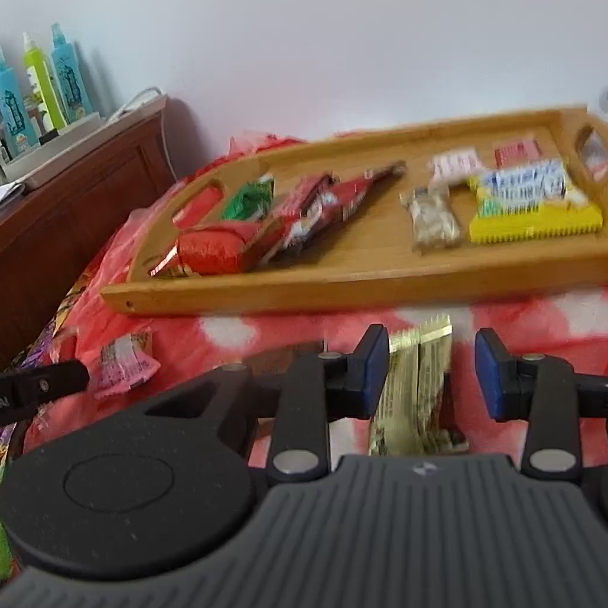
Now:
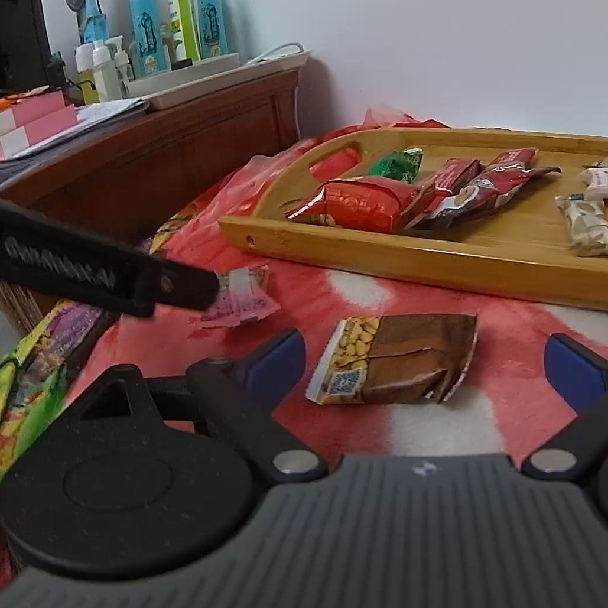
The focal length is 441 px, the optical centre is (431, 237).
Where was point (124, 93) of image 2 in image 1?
[4, 177]
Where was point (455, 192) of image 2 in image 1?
[303, 215]
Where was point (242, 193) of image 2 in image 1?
[125, 253]
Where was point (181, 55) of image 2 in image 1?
[48, 125]
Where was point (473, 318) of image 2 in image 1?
[322, 341]
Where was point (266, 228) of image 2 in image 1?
[139, 291]
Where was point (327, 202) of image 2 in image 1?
[182, 255]
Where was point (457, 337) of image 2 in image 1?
hidden
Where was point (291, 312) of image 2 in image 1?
[174, 366]
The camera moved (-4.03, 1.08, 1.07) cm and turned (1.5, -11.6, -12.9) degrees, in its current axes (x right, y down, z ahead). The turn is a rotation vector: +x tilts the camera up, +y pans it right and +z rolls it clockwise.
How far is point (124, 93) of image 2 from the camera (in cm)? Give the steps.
In image 1: (4, 177)
Lens distortion: too large to triangulate
Estimated depth ≈ 53.2 cm
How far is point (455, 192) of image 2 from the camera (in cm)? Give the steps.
In image 1: (303, 215)
Lens distortion: small
Without the rotation = (303, 215) rotated by (-1.5, 11.6, 12.9) degrees = (402, 210)
Shift in x = 402 − 455 = -53 px
Pixels from centre = 402 − 431 = -29 px
Depth = (focal length × move right − pixels from centre × move ahead) ÷ shift = (441 × (-4.03) − (-29) × 1.07) ÷ (-53) = (-1777.23 − (-31.03)) ÷ (-53) = -1746.2 ÷ (-53) = 32.9 cm
